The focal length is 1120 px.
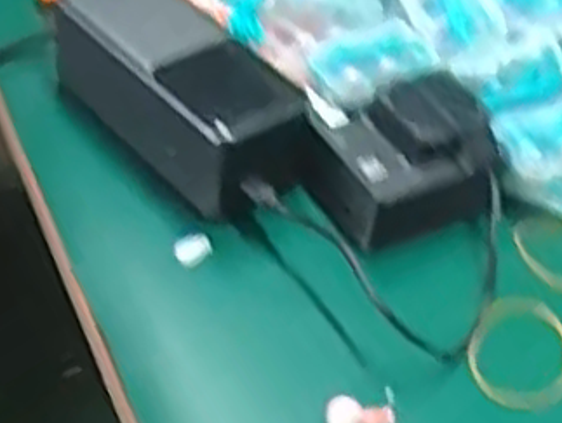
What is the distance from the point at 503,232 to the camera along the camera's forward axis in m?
0.482

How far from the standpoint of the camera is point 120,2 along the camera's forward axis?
514 mm

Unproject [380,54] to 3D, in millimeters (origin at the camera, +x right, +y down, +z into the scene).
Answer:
(44, -70, 505)

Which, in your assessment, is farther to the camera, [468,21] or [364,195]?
[468,21]

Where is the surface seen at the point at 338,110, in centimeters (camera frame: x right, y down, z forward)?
(2.5, -4.4, 49.3)

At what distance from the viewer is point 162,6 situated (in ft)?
1.683

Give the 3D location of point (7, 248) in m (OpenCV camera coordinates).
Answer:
(-0.268, 0.036, 1.085)

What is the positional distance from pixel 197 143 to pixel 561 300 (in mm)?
163

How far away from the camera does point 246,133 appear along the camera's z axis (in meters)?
0.462

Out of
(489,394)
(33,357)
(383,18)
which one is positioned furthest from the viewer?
(33,357)

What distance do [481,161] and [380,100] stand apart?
0.050 m

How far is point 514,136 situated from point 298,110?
0.098 m

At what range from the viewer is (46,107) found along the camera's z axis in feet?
1.685

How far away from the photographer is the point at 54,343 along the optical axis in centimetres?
115.1

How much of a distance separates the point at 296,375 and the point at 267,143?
3.91 inches

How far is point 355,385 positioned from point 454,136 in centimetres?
11.6

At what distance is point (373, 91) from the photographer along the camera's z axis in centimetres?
49.1

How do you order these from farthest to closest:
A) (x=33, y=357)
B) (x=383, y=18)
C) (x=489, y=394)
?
(x=33, y=357)
(x=383, y=18)
(x=489, y=394)

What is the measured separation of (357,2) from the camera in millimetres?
532

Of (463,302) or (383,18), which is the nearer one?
(463,302)

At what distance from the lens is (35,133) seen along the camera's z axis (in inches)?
19.49

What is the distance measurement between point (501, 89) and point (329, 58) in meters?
0.082

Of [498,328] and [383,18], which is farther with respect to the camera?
[383,18]
